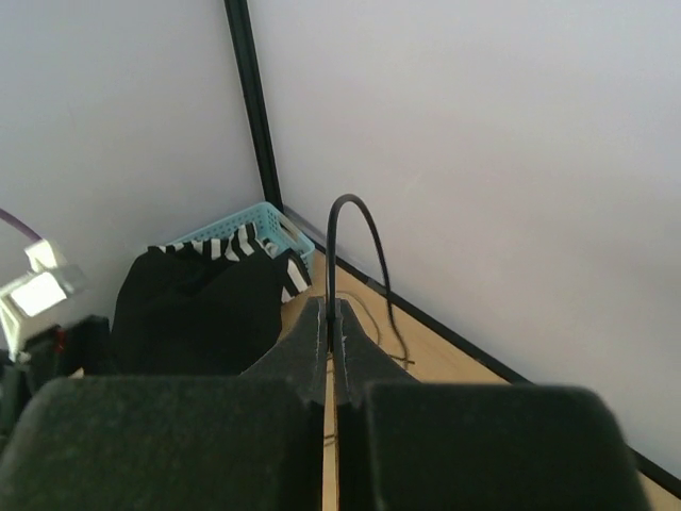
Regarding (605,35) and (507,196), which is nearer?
(605,35)

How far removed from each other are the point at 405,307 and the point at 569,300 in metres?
0.329

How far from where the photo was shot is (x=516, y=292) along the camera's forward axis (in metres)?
0.614

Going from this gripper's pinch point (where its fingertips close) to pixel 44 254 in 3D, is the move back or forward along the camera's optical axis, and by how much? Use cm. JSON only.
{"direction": "forward", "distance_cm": 19.1}

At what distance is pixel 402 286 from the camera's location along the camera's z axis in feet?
2.721

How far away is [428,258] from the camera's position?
28.44 inches

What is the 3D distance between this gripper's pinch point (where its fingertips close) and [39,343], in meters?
0.315

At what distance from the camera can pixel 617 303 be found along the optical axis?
0.503 metres

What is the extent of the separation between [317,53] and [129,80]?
31.1 cm

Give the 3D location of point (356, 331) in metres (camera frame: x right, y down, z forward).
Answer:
(0.004, 0.019, 0.109)

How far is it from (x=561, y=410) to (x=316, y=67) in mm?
713

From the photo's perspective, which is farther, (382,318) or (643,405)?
(382,318)

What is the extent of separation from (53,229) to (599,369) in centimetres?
88.9

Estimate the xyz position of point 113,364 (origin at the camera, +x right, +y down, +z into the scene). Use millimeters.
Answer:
(-226, 105, 408)

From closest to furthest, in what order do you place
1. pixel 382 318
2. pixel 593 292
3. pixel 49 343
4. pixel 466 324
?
pixel 49 343
pixel 593 292
pixel 466 324
pixel 382 318

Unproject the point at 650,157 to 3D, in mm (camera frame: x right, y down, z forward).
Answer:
(292, -96, 392)

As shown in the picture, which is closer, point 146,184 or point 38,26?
point 38,26

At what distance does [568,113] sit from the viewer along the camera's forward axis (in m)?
0.425

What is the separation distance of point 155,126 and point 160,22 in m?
0.166

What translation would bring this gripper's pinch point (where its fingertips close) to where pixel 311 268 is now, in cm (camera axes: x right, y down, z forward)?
(-5.9, 0.3, 70.2)

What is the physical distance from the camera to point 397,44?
0.532 meters

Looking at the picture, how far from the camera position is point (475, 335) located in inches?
29.27

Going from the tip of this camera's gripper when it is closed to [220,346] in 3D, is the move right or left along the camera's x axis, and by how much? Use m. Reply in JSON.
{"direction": "left", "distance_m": 0.200}

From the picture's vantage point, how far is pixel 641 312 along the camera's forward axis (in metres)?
0.486

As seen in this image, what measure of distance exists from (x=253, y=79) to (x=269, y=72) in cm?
4.6

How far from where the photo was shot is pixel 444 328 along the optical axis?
0.784 meters

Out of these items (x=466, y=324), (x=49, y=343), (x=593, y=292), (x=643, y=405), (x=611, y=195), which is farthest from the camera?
(x=466, y=324)
